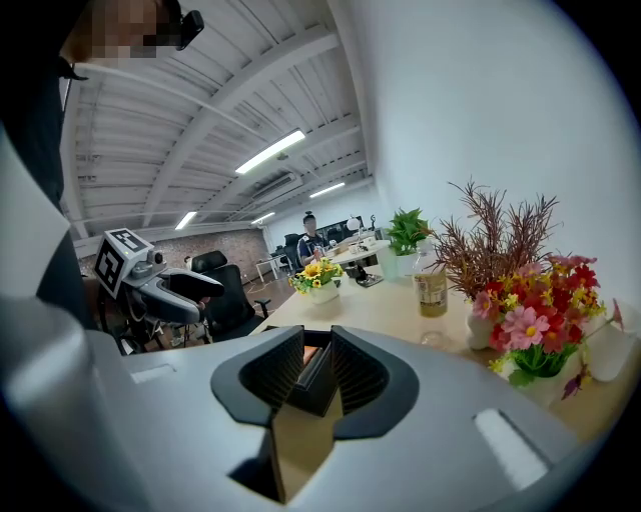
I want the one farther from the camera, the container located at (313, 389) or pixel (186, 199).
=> pixel (186, 199)
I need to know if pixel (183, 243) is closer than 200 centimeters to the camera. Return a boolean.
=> false
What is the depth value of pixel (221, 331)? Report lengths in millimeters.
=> 1158 millimeters
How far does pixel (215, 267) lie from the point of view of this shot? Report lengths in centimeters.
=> 128.3 centimeters
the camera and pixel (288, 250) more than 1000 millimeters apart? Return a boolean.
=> true
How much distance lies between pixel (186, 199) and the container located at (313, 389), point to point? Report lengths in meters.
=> 4.540 meters
